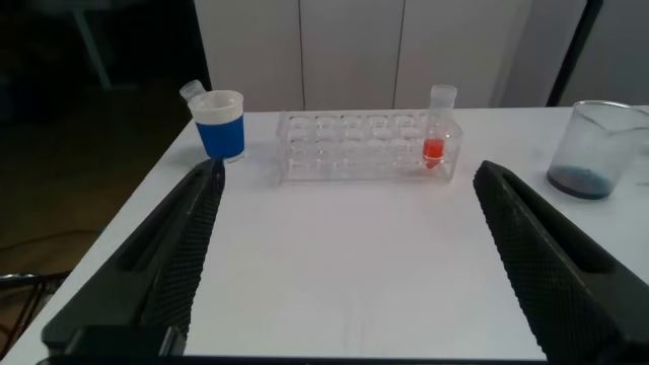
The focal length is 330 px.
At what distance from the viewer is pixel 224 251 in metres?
0.354

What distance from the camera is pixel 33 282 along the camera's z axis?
0.984 m

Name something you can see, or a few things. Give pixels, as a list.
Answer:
- beaker (594, 147)

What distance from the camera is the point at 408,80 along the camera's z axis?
135.7 centimetres

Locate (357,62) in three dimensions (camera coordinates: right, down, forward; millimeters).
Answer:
(160, -493, 1358)

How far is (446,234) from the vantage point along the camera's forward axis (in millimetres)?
367

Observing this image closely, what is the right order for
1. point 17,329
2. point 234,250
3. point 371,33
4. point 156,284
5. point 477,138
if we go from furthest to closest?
1. point 371,33
2. point 17,329
3. point 477,138
4. point 234,250
5. point 156,284

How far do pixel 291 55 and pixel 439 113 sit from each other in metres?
1.047

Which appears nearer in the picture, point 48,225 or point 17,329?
point 17,329

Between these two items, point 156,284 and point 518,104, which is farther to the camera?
point 518,104

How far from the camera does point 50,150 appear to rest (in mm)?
2141

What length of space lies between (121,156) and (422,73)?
6.024 ft

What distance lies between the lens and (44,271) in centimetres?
131.1

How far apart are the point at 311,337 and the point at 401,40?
4.204 feet

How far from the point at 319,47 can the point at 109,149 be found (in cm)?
162.1

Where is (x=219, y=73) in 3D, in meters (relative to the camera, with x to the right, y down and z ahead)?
(-0.360, -0.390, 1.184)

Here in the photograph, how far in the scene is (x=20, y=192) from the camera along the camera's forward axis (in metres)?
1.769

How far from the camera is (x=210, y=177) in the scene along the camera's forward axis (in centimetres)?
10.6
